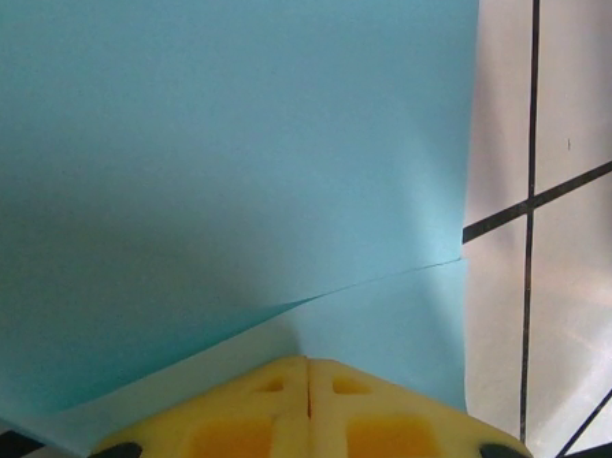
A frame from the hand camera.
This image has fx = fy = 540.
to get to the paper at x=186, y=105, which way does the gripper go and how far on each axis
Roughly 1.6 centimeters left, 5.0 centimeters up and 0.3 centimeters forward.
